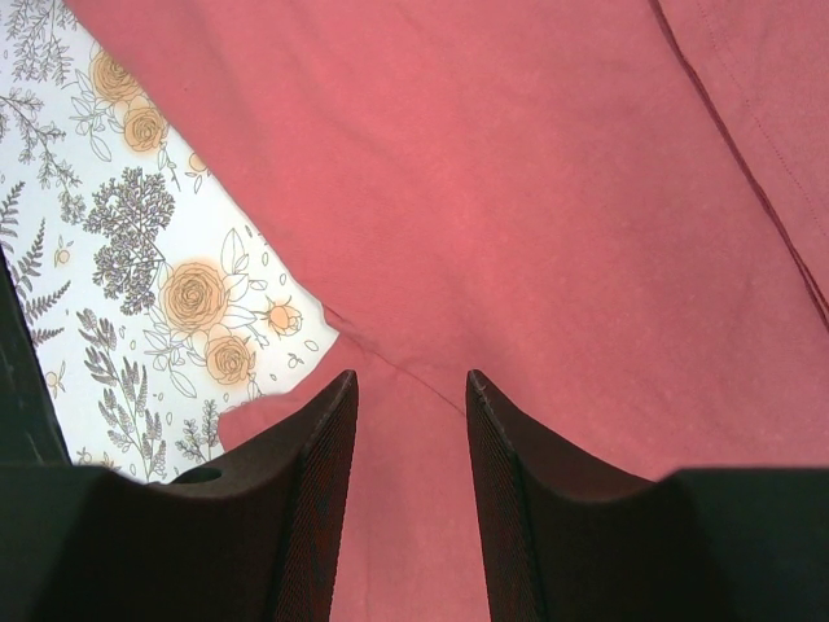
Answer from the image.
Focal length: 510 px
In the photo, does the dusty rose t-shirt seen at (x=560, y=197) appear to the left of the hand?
No.

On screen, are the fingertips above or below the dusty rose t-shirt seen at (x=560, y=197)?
Below.

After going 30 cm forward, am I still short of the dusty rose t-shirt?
No.

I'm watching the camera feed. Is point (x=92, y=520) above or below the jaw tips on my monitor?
Below.

